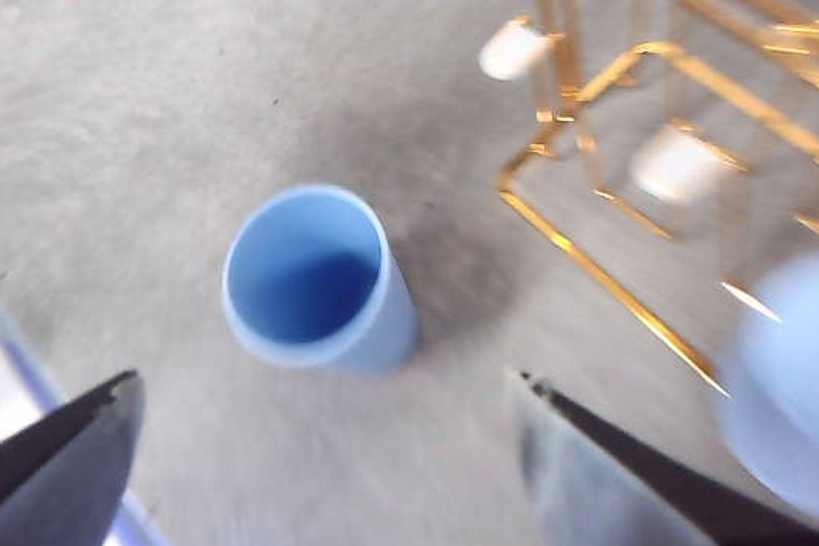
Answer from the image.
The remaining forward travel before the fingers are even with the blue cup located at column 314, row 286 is 24.6 centimeters.
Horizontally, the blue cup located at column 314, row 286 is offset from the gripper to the left.
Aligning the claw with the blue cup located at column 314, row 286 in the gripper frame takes 1.3 centimeters left and 8.8 centimeters down.
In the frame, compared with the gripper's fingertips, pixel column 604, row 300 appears higher.
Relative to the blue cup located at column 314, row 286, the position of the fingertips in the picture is lower.
